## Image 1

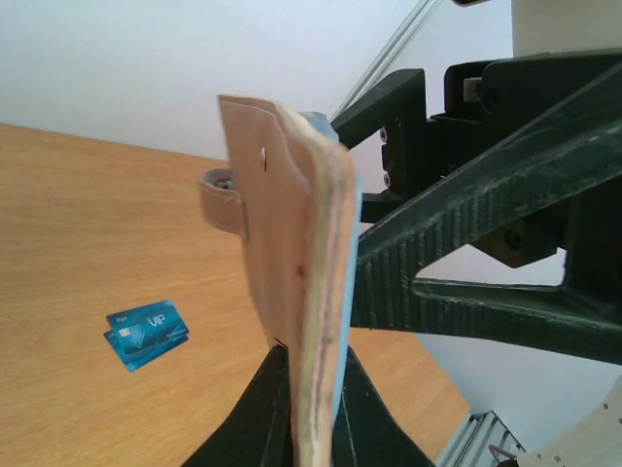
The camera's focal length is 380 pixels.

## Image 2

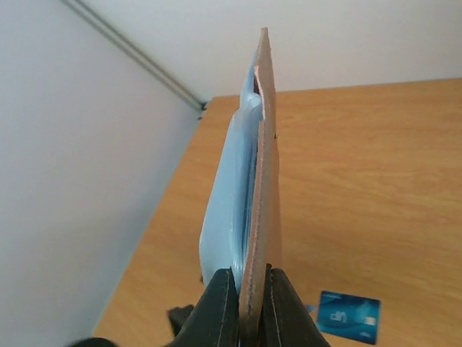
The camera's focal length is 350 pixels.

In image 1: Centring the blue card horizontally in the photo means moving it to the right.
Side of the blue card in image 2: right.
